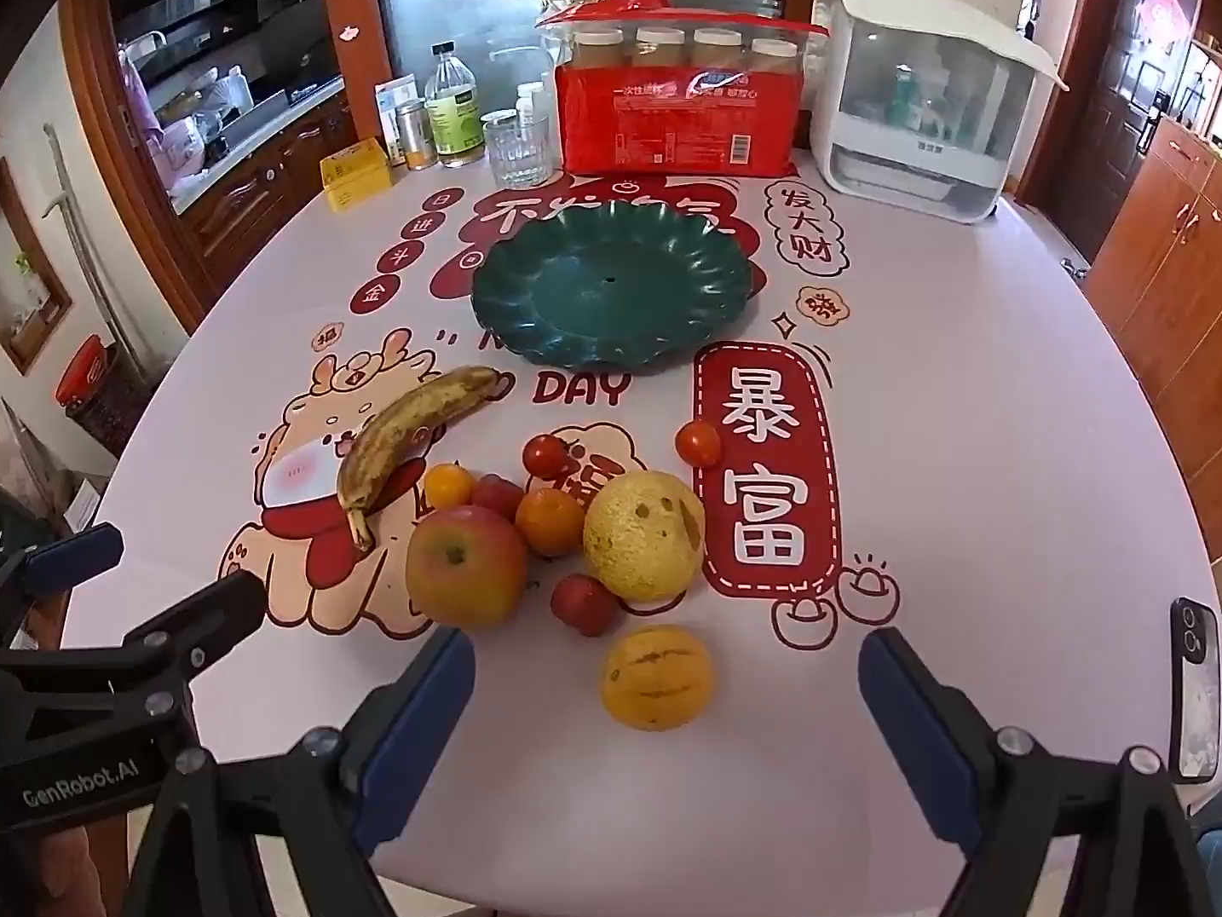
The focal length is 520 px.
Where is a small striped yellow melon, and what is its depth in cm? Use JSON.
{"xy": [658, 677], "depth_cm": 21.8}
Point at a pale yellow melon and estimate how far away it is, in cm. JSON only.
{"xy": [645, 536], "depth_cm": 23.6}
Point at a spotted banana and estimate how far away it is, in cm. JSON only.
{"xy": [406, 434], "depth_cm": 31.8}
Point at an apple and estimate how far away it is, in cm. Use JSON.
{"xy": [466, 566], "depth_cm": 24.1}
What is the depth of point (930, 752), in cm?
7.7
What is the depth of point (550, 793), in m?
0.231
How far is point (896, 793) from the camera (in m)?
0.230
